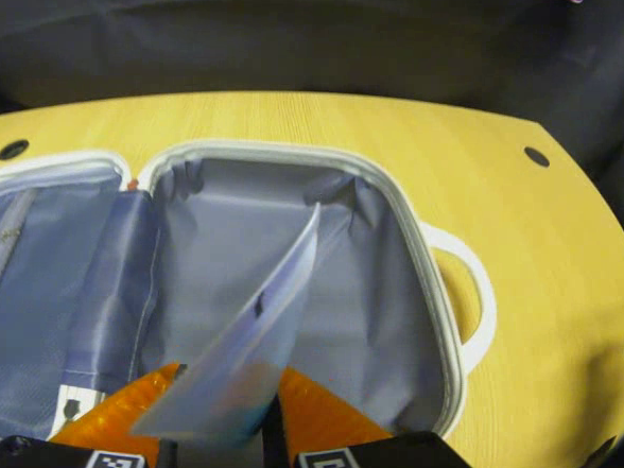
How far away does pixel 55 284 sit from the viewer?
7.61 inches

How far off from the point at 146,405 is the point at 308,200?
0.880ft

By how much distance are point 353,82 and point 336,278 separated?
401 mm

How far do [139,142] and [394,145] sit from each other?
35.5 centimetres

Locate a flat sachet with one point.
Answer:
(243,336)

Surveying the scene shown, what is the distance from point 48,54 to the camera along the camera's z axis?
0.353 metres

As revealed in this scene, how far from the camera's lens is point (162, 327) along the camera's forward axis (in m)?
0.227

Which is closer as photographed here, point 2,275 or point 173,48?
point 2,275

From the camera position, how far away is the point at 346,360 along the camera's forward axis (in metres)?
0.241

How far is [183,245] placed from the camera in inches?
11.20

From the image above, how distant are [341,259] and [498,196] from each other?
0.271 m

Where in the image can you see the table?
(568,241)

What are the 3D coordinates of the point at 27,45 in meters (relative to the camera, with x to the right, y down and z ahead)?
(-0.437, -0.363, 0.323)

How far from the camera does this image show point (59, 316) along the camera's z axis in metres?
0.177

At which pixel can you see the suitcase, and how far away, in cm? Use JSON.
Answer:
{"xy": [185, 283], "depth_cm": 25.9}

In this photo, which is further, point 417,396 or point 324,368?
point 324,368

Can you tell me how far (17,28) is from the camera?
29.0cm

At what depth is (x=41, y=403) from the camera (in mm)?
130

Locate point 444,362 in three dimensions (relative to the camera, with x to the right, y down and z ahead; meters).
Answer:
(0.087, 0.088, 0.188)

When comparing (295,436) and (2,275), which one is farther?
(2,275)
